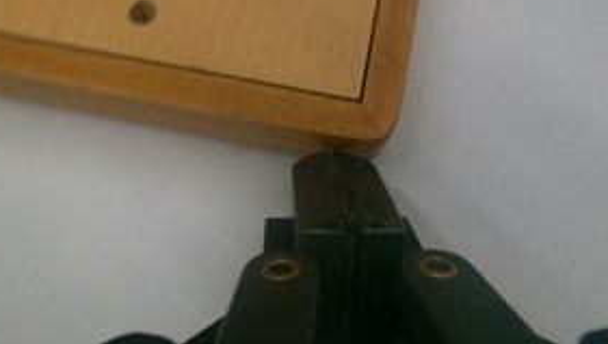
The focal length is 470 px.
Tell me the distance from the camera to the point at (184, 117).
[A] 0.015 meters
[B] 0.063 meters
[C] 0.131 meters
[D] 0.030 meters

C

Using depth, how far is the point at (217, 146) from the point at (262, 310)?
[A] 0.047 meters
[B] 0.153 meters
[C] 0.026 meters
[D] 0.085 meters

D

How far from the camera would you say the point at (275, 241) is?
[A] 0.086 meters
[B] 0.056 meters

A

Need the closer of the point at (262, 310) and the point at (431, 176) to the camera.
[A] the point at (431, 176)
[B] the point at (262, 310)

B

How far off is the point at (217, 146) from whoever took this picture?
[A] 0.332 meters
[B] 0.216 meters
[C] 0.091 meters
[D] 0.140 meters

D

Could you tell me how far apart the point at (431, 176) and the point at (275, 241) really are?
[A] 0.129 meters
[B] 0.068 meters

B

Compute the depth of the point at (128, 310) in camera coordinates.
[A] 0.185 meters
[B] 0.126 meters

B

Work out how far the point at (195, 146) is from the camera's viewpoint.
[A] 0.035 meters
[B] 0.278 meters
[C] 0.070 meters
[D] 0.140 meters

D

